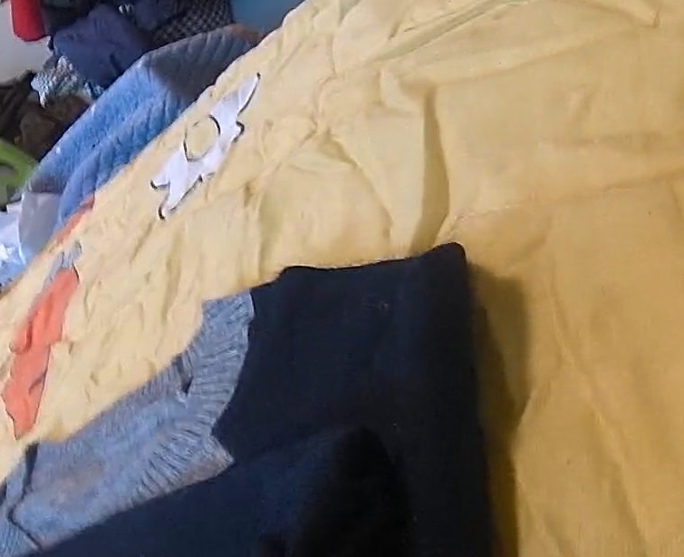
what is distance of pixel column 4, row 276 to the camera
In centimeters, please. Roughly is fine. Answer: 77 centimeters
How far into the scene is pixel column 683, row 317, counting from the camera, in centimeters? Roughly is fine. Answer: 13 centimeters
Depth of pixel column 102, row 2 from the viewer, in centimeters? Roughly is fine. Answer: 139 centimeters
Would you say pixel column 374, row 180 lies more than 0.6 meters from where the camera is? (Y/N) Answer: N
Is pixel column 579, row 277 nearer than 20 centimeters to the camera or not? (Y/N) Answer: Y
